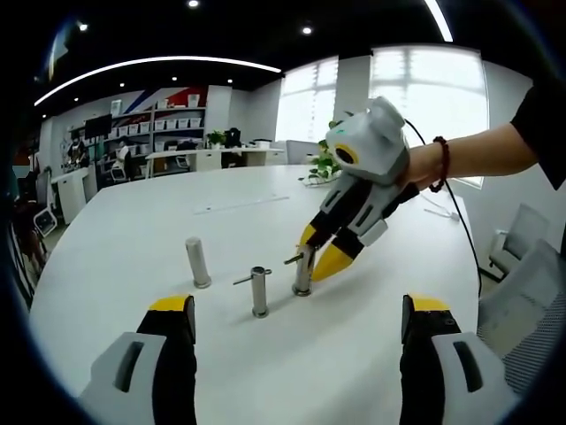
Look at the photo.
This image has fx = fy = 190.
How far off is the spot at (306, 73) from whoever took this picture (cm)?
338.4 cm.
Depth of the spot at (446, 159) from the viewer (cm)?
16.1 cm.
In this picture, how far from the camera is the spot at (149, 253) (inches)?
9.5 in.
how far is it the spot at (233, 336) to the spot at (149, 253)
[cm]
21.4 cm.
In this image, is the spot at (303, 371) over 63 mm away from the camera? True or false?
True.
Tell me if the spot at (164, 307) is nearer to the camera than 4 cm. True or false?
False.
